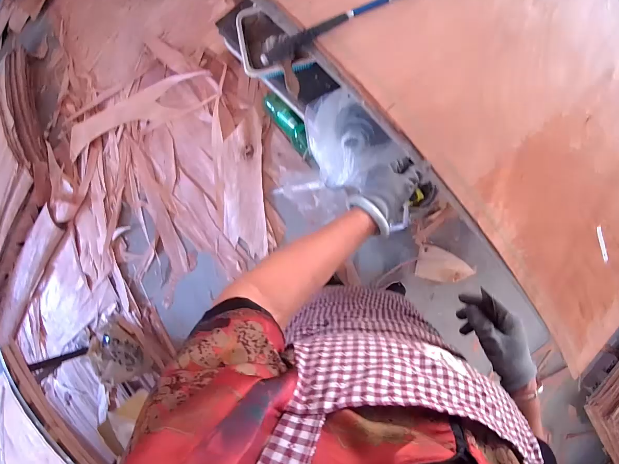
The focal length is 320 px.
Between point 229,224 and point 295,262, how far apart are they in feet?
3.353

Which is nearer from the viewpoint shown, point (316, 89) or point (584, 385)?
point (316, 89)

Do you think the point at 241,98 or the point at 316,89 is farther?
the point at 241,98

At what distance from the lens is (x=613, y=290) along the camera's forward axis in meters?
0.409

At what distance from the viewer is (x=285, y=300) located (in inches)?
12.68

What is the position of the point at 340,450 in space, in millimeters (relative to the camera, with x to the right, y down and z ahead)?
(14, 137, 168)

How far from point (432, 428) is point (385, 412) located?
1.45 inches

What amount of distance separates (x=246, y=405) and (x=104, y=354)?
1.569 metres

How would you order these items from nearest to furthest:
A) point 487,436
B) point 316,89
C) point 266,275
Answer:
point 487,436
point 266,275
point 316,89

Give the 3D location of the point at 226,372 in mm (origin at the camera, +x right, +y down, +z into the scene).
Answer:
(-53, 84, 178)

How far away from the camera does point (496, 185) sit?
1.418 feet

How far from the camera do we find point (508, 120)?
421 millimetres

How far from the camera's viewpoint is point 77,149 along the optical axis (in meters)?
1.383

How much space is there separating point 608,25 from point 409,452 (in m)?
0.908

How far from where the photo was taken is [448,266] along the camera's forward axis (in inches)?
48.20

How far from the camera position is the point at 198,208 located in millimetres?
1327

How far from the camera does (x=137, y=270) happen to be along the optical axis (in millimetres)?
1391

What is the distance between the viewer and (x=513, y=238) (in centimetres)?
42.9

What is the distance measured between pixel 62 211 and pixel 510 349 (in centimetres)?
197.0

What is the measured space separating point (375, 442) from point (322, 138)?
1.763 feet

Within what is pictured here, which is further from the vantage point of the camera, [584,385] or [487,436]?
[584,385]

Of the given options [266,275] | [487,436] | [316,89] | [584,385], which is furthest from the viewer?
[584,385]

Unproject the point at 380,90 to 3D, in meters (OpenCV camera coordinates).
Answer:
(0.101, -0.214, 0.445)
